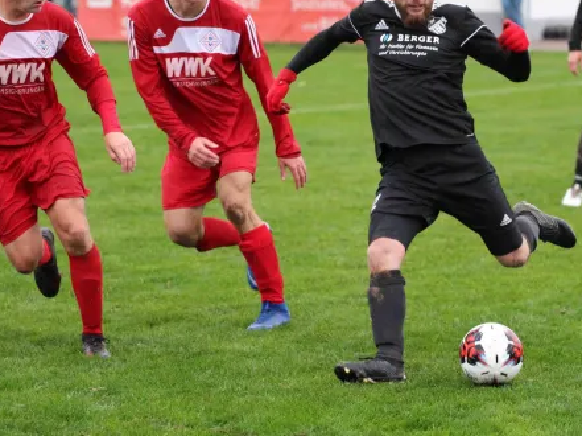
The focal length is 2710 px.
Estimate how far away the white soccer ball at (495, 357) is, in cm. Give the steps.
Endpoints: (458, 354), (523, 354)
True size ~ 29.5 cm
Size in the image = 523 - 458 = 65 px
Distance = focal length * true size / size in the image = 2710 * 29.5 / 65 = 1229.9 cm
